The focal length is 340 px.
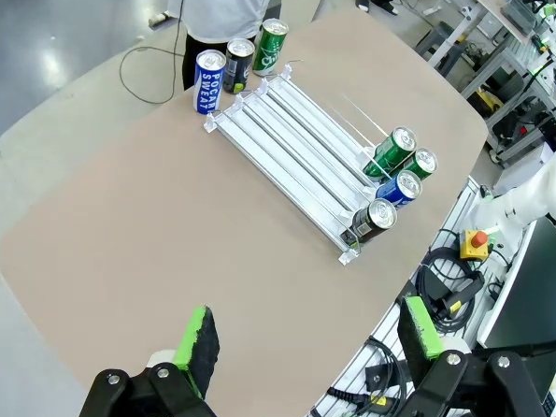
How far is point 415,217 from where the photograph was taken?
70.0 cm

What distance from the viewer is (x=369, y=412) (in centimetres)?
64.0

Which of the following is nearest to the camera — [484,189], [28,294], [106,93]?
[28,294]

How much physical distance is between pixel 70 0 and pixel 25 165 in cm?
142.2

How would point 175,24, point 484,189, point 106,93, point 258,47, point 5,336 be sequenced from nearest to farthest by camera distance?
point 258,47, point 484,189, point 5,336, point 106,93, point 175,24

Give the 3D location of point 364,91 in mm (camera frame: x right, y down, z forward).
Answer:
(216, -297, 797)

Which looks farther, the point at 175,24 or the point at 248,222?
the point at 175,24

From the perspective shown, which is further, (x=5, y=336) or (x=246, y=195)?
(x=5, y=336)

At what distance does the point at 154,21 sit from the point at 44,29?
0.82 metres

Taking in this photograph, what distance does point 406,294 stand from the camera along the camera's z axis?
783 mm

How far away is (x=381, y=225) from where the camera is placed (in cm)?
51.8

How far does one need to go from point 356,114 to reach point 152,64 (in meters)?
1.51

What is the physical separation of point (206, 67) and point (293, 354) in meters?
0.52

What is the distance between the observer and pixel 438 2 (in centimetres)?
275.0

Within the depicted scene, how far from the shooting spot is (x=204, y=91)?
0.59m

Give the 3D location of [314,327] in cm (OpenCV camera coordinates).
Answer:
(6.3, 20.9, 56.3)

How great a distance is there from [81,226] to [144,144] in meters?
0.20

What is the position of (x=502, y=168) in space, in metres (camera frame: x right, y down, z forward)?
(1.722, -0.331, 2.194)

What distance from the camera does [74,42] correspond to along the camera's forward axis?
1.71 metres

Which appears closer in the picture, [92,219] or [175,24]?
[92,219]

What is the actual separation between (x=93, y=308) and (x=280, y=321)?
1.047 feet

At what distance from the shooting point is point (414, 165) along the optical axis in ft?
1.88

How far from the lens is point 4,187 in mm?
1316
